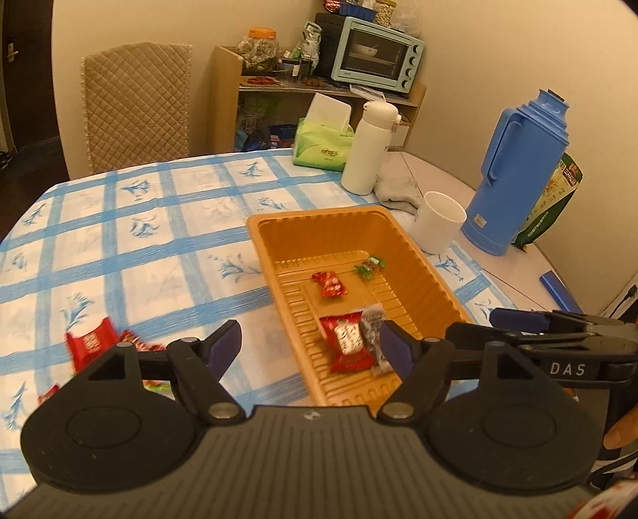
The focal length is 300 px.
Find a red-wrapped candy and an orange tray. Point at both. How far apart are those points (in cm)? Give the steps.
Red-wrapped candy: at (331, 283), depth ≈ 37.8 cm
Orange tray: at (295, 244), depth ≈ 40.7 cm
Gap in the image plane ≈ 6.9 cm
Depth gap = 40.7 − 37.8 = 2.9 cm
Distance = √(gap in the image plane² + depth gap²) = √(6.9² + 2.9²) = 7.5 cm
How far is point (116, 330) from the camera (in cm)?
28.2
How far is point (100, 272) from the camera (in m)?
0.330
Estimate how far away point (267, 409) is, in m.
0.060
